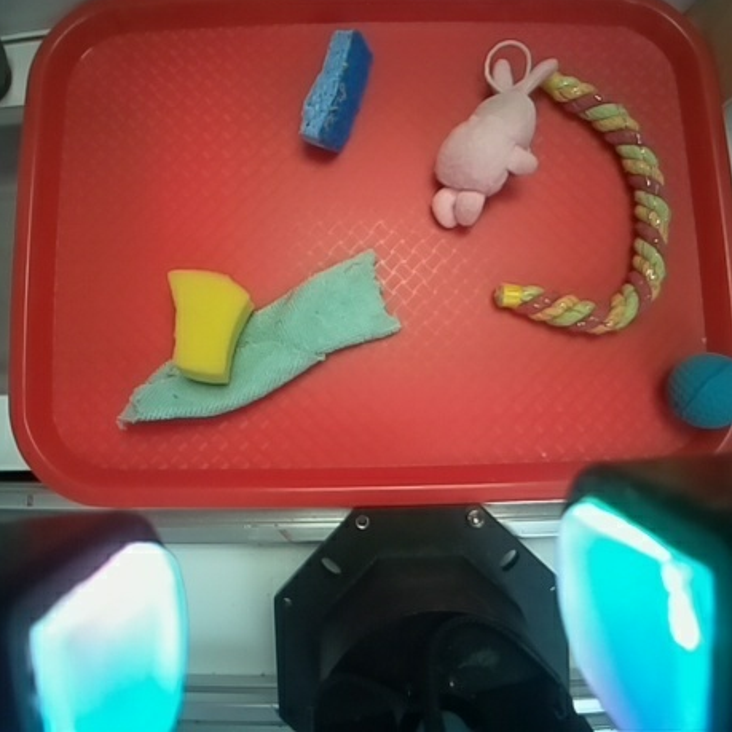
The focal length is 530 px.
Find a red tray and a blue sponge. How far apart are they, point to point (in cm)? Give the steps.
Red tray: at (67, 447), depth: about 28.1 cm
Blue sponge: at (337, 91), depth: about 28.1 cm
Gap in the image plane: about 24.3 cm
Depth gap = 28.1 - 28.1 = 0.0 cm
Distance = sqrt(gap in the image plane^2 + depth gap^2) = sqrt(24.3^2 + 0.0^2) = 24.3 cm
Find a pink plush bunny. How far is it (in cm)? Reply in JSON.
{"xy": [484, 142], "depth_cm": 26.4}
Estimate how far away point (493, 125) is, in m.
0.263
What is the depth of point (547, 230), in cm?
29.2
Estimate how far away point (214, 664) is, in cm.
27.8
